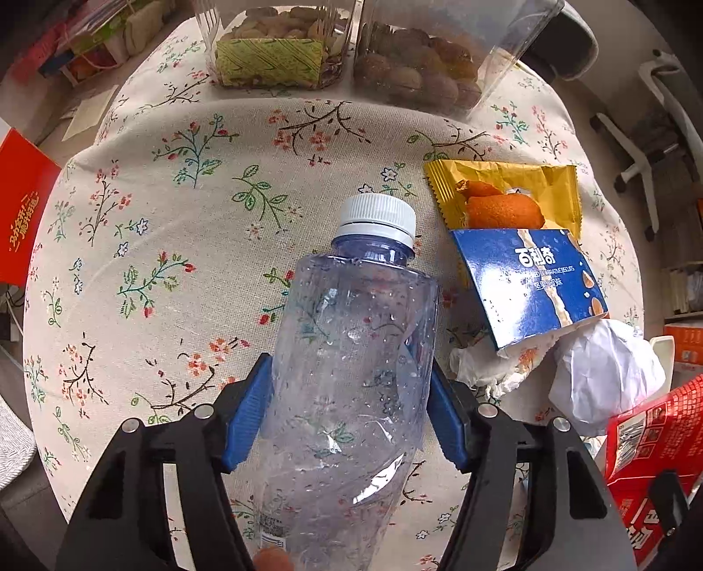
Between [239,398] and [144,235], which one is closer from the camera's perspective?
[239,398]

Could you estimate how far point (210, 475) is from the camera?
1.94 inches

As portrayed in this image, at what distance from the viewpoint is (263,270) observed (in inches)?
4.82

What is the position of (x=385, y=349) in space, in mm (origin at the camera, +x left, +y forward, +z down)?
(-13, 87, 19)

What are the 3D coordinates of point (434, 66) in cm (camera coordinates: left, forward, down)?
(-5.3, 11.4, -13.4)

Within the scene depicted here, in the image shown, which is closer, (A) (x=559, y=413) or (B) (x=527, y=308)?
(B) (x=527, y=308)

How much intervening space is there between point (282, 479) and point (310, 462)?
0.01m

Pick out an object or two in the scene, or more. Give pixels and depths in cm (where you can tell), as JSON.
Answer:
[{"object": "clear bottle", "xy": [352, 373]}, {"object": "tablecloth", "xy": [184, 246], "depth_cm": 11.9}]

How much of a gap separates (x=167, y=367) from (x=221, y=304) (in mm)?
45

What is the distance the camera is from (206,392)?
112mm

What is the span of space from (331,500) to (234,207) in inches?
5.29

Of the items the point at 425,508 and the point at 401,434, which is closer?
the point at 401,434

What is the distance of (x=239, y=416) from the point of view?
0.246 feet

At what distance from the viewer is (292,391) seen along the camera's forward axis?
0.09 metres

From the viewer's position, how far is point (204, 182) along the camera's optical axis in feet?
0.41

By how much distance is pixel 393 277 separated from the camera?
8.8cm

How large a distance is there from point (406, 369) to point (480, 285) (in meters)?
0.04

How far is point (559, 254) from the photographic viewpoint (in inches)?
4.20
